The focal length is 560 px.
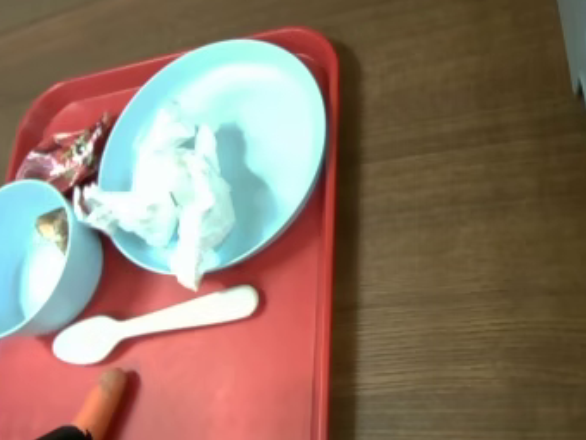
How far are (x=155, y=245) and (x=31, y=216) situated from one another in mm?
115

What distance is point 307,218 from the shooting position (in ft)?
1.24

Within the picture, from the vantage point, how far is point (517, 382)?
0.940 feet

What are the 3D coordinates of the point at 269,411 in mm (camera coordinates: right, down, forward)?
(-13, 117, 340)

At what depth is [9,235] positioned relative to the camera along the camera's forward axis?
0.45 metres

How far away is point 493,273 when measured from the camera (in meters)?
0.31

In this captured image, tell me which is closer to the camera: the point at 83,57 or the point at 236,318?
the point at 236,318

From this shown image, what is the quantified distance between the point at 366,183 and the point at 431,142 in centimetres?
5.1

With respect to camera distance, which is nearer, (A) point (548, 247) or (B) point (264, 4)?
(A) point (548, 247)

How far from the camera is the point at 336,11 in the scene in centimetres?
43.6

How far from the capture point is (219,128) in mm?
437

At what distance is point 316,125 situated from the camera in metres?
0.39

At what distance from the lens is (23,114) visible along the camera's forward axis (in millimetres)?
552

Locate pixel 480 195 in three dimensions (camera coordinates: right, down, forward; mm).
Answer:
(115, -15, 334)

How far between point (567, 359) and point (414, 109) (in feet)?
0.62

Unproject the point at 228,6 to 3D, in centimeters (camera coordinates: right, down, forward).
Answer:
(-5.2, -17.9, 48.9)

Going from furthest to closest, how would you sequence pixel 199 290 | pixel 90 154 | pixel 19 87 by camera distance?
pixel 19 87
pixel 90 154
pixel 199 290

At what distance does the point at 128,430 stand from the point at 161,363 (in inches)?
1.89

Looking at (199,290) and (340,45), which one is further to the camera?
(340,45)

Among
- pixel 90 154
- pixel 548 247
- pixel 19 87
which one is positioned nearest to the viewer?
pixel 548 247

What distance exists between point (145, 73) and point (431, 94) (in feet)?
0.80

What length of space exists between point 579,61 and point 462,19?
10.6 centimetres

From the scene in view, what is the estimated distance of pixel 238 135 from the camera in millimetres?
426
